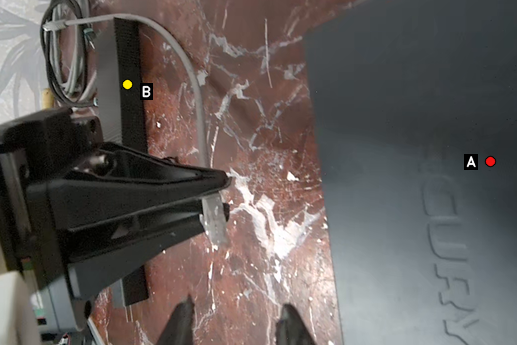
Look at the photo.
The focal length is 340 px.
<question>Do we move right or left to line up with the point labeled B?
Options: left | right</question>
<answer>left</answer>
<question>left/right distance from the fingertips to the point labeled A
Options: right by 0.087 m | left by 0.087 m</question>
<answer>right by 0.087 m</answer>
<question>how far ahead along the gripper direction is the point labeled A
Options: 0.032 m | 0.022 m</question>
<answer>0.032 m</answer>
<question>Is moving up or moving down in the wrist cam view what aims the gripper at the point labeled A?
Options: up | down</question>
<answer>up</answer>
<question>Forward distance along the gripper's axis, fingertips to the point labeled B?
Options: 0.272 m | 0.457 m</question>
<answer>0.272 m</answer>
